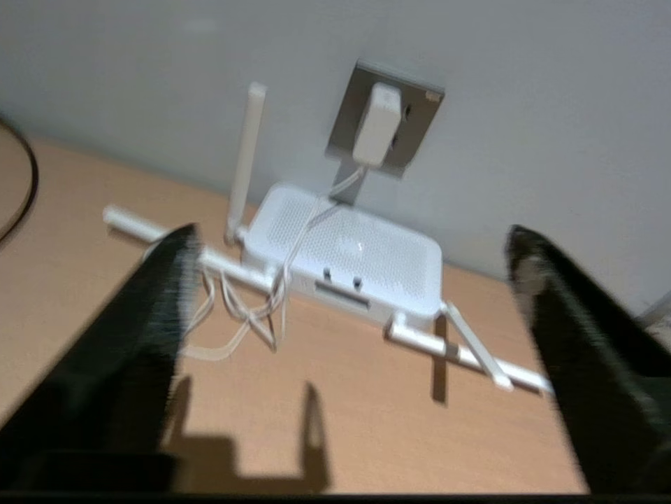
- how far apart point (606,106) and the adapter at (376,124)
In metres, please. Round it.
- Approx. 0.22 m
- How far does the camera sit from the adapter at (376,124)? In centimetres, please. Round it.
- Approx. 44 cm
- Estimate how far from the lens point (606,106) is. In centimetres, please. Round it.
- Approx. 44 cm
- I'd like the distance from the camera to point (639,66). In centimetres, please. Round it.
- Approx. 42 cm
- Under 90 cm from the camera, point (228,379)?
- Yes
